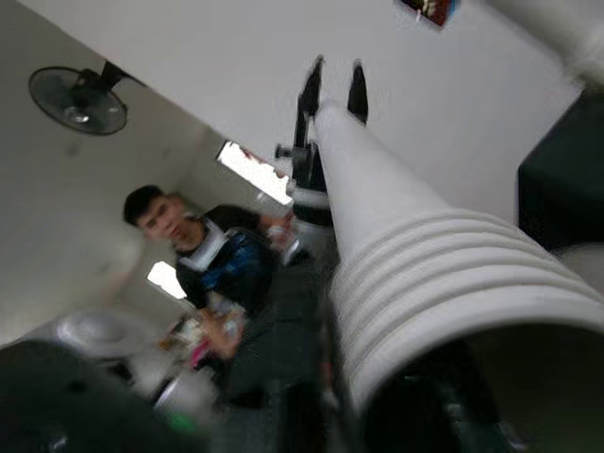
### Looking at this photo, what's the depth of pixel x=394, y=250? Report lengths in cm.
8.3 cm

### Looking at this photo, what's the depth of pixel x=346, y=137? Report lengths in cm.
19.7 cm

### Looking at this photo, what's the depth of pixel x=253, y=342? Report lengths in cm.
7.5 cm

